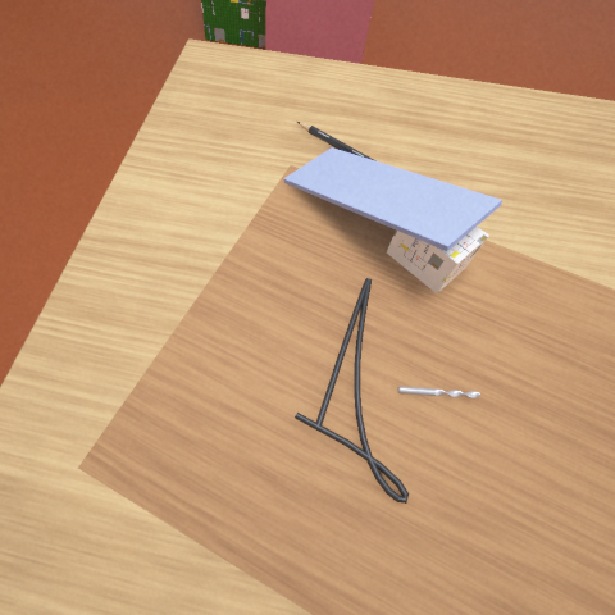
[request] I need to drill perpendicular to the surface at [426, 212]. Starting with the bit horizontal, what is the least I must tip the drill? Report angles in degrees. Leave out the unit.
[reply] 69
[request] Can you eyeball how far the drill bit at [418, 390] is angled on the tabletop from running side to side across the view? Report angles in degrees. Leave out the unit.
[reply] 1
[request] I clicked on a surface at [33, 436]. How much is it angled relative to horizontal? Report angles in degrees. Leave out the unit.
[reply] 0
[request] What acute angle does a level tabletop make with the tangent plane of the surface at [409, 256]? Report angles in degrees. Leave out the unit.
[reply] 90
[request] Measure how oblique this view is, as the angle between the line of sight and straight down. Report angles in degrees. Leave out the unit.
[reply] 29
